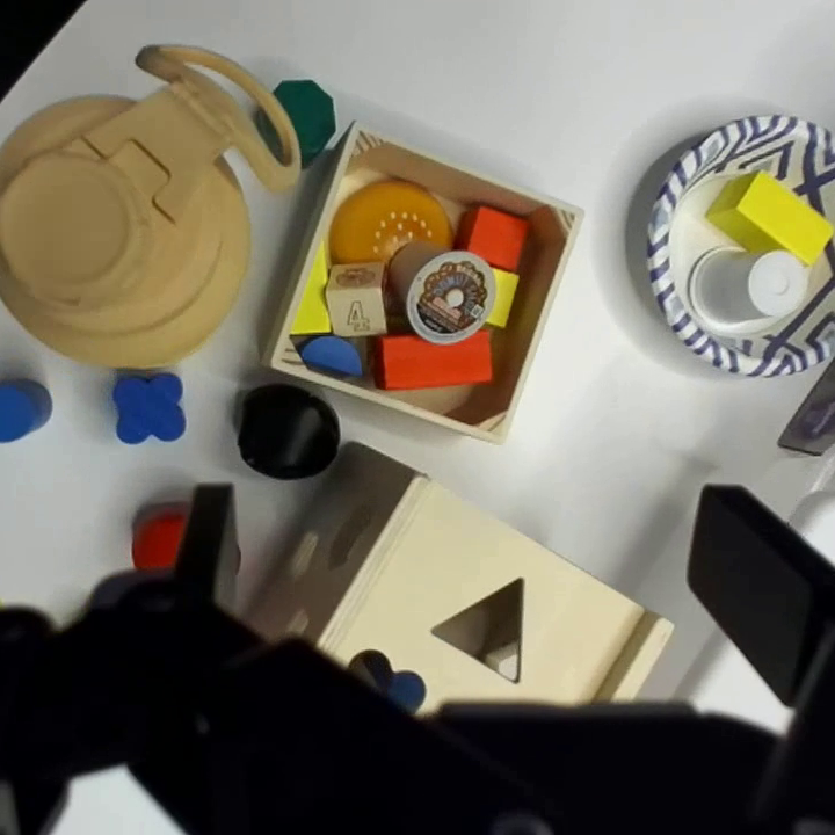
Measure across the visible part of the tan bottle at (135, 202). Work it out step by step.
Real size ≈ 8.6 cm
Opposite edges: (8, 137), (248, 260)
Size in pixels = sqrt((248 - 8)^2 + (260 - 137)^2) = 270 px
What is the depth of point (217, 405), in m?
0.496
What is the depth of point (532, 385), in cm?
52.1
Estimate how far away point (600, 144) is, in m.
0.514
